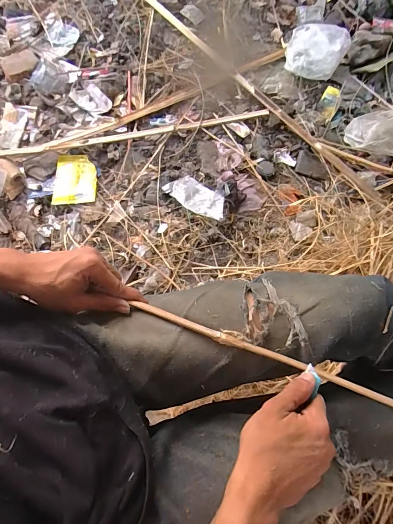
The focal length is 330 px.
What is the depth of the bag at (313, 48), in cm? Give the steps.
Endpoints: (285, 49), (348, 49)
Actual span ≈ 18.0 cm
Span in the image = 348 - 285 = 63 px
Depth = focal length × actual span / span in the image = 330 × 18.0 / 63 = 94.3 cm
